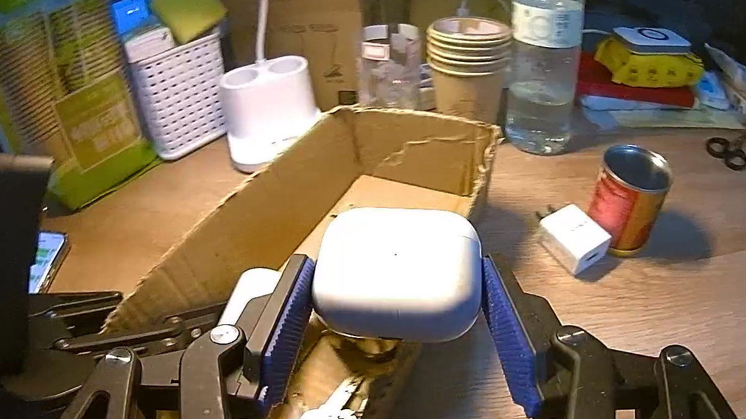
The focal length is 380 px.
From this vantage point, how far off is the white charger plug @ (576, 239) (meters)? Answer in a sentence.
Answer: The camera sees the white charger plug @ (576, 239) at a depth of 0.230m.
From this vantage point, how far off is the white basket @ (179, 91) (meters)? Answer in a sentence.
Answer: The camera sees the white basket @ (179, 91) at a depth of 0.336m.
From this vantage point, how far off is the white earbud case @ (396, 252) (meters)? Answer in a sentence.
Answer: The camera sees the white earbud case @ (396, 252) at a depth of 0.110m.
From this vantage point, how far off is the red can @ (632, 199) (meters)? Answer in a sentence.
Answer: The camera sees the red can @ (632, 199) at a depth of 0.212m.
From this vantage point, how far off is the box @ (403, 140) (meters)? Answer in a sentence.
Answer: The camera sees the box @ (403, 140) at a depth of 0.296m.
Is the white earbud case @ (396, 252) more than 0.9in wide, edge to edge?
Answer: yes
